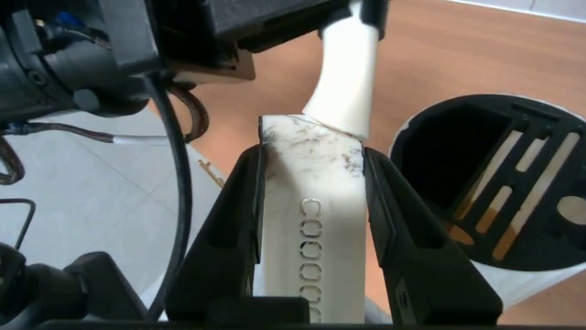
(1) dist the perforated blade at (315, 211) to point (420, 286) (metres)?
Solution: 0.057 m
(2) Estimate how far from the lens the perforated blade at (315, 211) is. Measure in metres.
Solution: 0.124 m
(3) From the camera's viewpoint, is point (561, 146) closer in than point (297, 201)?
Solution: No
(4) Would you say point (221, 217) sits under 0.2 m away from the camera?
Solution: Yes
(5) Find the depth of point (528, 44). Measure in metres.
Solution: 0.568 m
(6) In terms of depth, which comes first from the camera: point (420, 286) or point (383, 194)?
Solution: Point (420, 286)
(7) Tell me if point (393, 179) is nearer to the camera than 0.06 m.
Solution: No
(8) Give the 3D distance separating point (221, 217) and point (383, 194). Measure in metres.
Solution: 0.055 m
